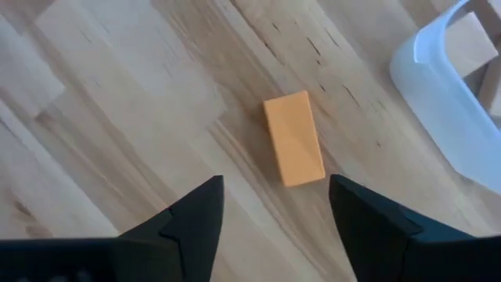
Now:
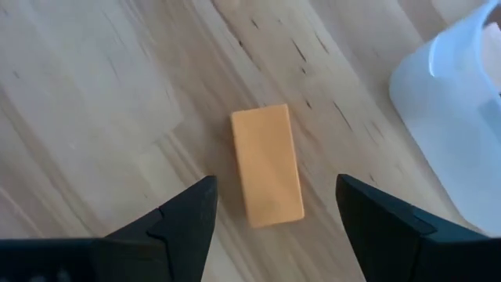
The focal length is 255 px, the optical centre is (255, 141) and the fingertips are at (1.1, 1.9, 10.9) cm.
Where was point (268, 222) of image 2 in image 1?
[297, 183]
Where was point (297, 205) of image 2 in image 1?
[319, 168]
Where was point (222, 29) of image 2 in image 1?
[250, 34]
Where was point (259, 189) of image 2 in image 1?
[289, 159]
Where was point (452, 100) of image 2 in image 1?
[432, 81]
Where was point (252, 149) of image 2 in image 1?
[283, 128]
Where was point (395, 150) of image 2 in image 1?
[397, 119]
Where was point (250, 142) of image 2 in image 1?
[281, 123]
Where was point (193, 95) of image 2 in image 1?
[232, 89]
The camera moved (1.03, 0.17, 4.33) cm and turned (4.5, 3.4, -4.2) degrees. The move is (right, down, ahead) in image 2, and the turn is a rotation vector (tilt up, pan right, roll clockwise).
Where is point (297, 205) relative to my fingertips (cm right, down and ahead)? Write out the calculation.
Same point in image 1: (319, 168)
Lens distortion: small
Without the rotation = (319, 168) rotated by (-4.5, -3.4, 4.2) degrees = (301, 192)
Shift in y = 192 - 205 = -13 px
Pixels from centre = 192 - 141 = 51 px
Depth = (focal length * move down - pixels from centre * move ahead) / shift = (255 * 0.17 - 51 * 4.33) / (-13) = (43.35 - 220.83) / (-13) = -177.48 / (-13) = 13.7 cm
Right of the camera = (x - centre x) * depth / focal length = (297 - 255) * 13.7 / 255 = 2.3 cm
Down from the camera = (y - centre y) * depth / focal length = (205 - 141) * 13.7 / 255 = 3.4 cm
Offset = (right, down, depth) - fingertips = (2.3, 3.4, 13.7) - (1.1, 1.9, 10.9) = (1.2, 1.5, 2.8) cm
Would closing now pinch that exact spot? no
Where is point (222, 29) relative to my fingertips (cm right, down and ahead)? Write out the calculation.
Same point in image 1: (250, 34)
Lens distortion: small
Without the rotation = (250, 34) rotated by (-4.5, -3.4, 4.2) degrees = (242, 56)
Shift in y = 56 - 29 = 27 px
Pixels from centre = 56 - 141 = -85 px
Depth = (focal length * move down - pixels from centre * move ahead) / shift = (255 * 0.17 - (-85) * 4.33) / 27 = (43.35 - (-368.05)) / 27 = 411.4 / 27 = 15.2 cm
Right of the camera = (x - centre x) * depth / focal length = (222 - 255) * 15.2 / 255 = -2.0 cm
Down from the camera = (y - centre y) * depth / focal length = (29 - 141) * 15.2 / 255 = -6.7 cm
Offset = (right, down, depth) - fingertips = (-2.0, -6.7, 15.2) - (1.1, 1.9, 10.9) = (-3.1, -8.6, 4.3) cm
Would closing now pinch that exact spot? no
